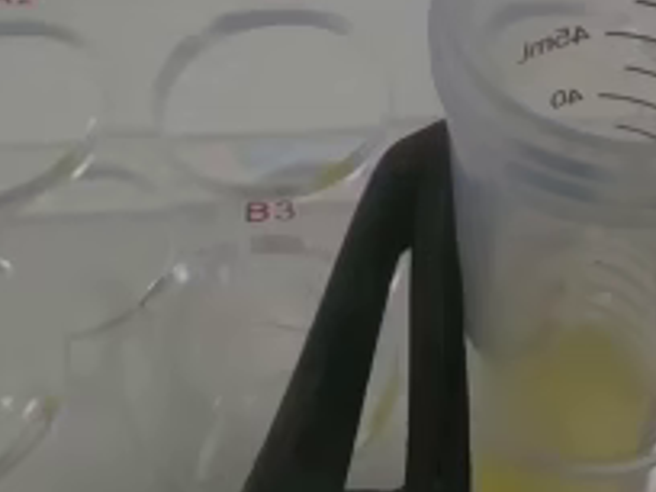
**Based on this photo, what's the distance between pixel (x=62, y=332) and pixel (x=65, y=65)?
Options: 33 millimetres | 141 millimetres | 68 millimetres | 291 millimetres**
68 millimetres

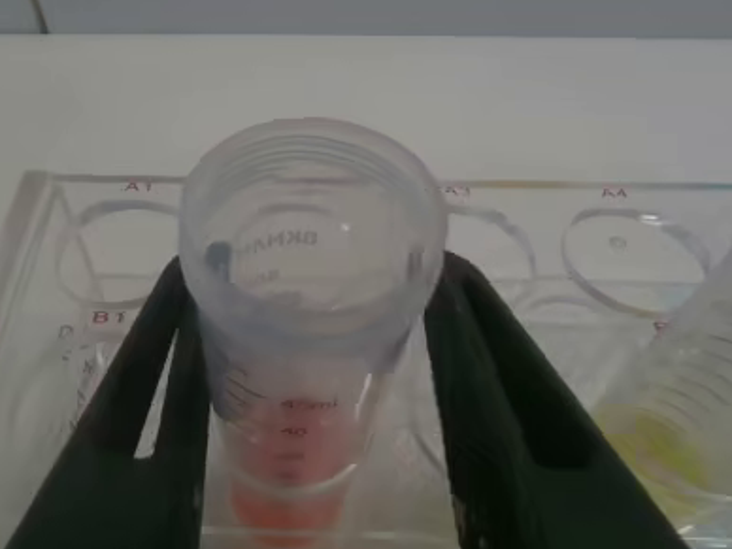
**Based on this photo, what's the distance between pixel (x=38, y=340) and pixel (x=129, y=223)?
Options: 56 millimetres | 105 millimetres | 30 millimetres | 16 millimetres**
56 millimetres

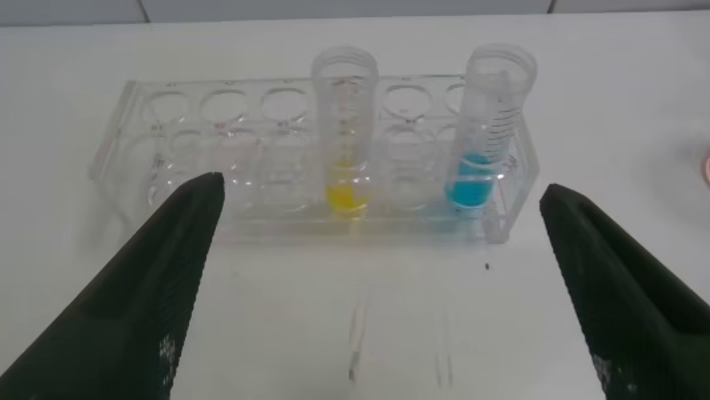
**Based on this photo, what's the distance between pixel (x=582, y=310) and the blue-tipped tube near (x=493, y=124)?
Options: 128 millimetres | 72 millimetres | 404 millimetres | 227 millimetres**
128 millimetres

